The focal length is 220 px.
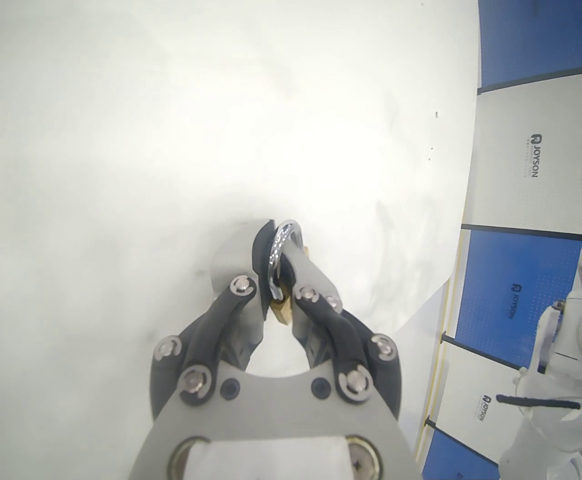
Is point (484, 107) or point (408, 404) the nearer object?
point (484, 107)

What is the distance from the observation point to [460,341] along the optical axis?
256.8cm

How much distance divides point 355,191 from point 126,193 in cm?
17.6

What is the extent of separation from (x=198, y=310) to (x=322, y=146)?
0.145 metres

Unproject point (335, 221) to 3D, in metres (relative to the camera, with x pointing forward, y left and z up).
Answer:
(0.192, -0.047, 0.016)

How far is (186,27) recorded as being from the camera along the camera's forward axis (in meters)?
0.097

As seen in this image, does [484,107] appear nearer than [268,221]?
No

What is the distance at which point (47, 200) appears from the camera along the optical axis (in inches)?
3.13

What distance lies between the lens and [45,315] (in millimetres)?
85

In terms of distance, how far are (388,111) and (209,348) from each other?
253mm

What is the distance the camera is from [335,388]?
6.1 cm

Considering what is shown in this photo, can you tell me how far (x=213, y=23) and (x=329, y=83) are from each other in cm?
9.0

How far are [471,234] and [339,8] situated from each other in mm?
3039

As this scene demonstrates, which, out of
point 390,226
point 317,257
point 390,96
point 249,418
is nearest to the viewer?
point 249,418

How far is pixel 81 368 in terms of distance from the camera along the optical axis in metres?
0.096

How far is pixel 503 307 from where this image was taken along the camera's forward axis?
218.4cm

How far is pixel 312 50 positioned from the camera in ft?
0.472

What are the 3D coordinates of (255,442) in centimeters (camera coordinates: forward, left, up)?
(5.3, 0.7, -5.2)

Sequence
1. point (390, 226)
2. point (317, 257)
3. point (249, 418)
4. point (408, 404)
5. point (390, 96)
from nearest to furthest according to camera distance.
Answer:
point (249, 418) → point (317, 257) → point (390, 96) → point (390, 226) → point (408, 404)

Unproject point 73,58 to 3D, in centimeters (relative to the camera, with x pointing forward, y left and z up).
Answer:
(7.5, 8.2, 7.1)

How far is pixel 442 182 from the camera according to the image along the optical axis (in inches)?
13.62

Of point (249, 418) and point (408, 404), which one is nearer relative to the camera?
point (249, 418)

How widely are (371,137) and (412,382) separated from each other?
306.4cm
